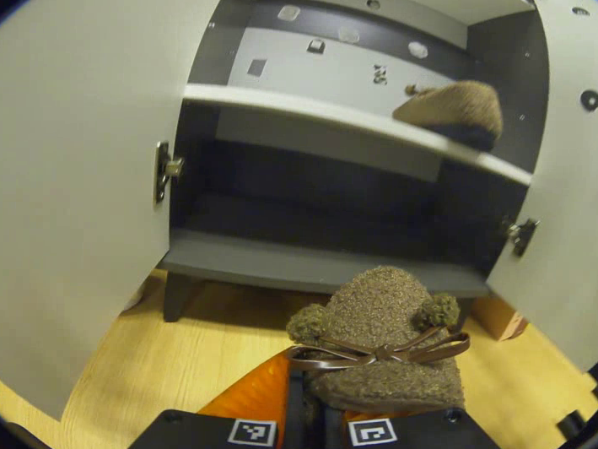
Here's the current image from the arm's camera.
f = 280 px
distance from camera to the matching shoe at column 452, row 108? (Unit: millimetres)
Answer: about 260 mm
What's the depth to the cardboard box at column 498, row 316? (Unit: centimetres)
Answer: about 41.2 cm
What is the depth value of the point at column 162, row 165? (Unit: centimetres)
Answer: about 25.1 cm
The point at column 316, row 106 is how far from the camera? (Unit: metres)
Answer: about 0.277 m
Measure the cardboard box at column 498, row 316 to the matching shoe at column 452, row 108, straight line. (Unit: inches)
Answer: about 18.3 in
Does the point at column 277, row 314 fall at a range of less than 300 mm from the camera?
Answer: no
